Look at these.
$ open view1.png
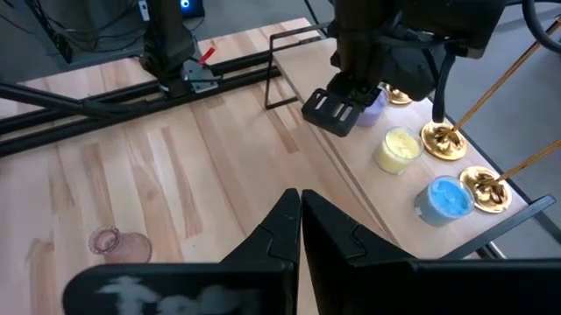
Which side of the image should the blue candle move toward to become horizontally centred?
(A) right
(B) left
B
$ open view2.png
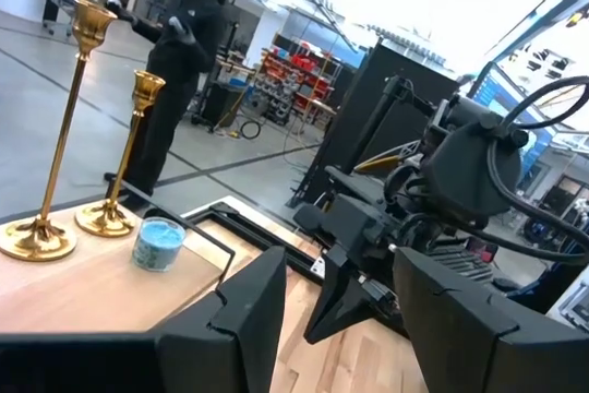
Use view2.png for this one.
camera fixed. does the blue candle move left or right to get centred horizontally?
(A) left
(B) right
B
